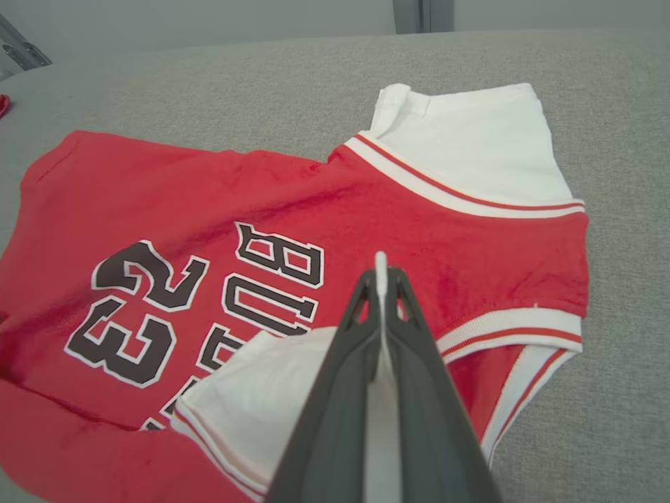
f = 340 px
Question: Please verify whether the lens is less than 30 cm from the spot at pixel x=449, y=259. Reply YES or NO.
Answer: YES.

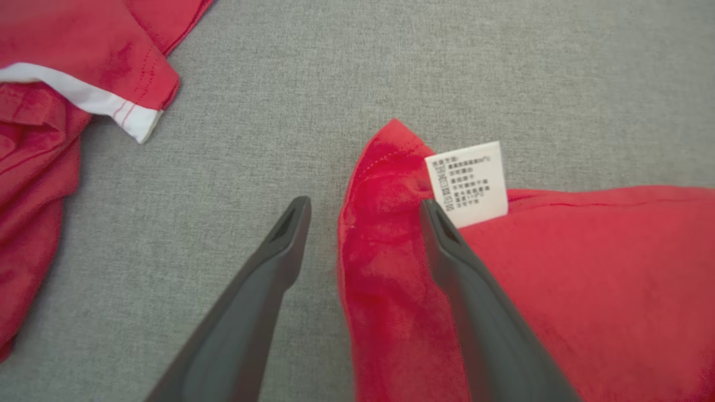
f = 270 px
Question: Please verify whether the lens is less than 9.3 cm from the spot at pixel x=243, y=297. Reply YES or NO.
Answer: YES.

